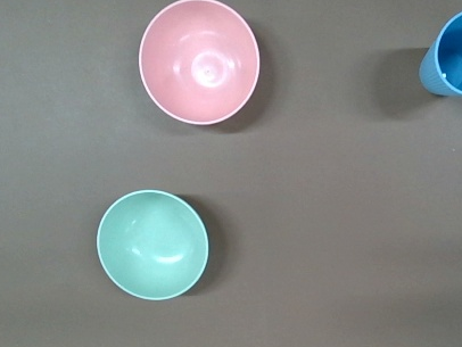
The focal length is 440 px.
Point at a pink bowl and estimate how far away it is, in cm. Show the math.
Pixel: (199, 51)
Edge pixels: (139, 61), (258, 61)
Size in pixels = 258 - 139 = 119 px
Actual size ≈ 13.5 cm
Distance = focal length · actual size / size in pixels = 440 · 13.5 / 119 = 49.9 cm
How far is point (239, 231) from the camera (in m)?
0.577
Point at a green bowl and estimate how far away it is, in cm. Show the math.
Pixel: (151, 233)
Edge pixels: (97, 245), (208, 245)
Size in pixels = 208 - 97 = 111 px
Actual size ≈ 13.7 cm
Distance = focal length · actual size / size in pixels = 440 · 13.7 / 111 = 54.3 cm
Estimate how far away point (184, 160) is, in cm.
56.4
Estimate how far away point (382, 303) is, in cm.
58.5
